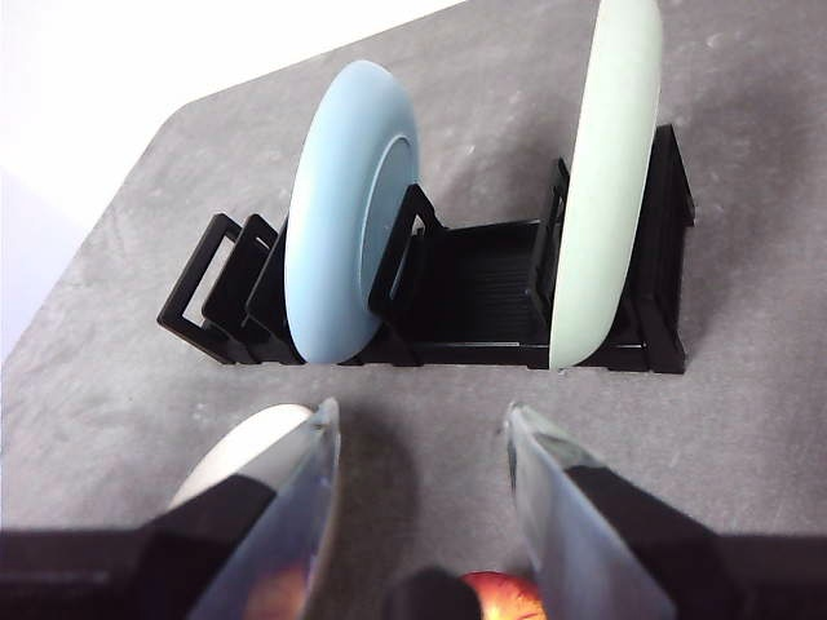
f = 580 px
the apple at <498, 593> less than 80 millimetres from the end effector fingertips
no
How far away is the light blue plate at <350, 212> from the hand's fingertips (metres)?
0.203
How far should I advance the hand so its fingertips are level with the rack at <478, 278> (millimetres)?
308
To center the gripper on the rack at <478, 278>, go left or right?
right
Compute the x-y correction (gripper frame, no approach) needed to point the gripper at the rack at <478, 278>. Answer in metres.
right: 0.043; down: 0.067
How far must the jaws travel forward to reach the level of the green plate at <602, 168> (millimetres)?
107
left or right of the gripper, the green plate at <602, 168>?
right
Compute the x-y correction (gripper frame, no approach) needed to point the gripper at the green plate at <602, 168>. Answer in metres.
right: 0.067; up: 0.042
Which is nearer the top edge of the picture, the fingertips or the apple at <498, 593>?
the fingertips
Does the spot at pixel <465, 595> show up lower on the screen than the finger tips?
yes
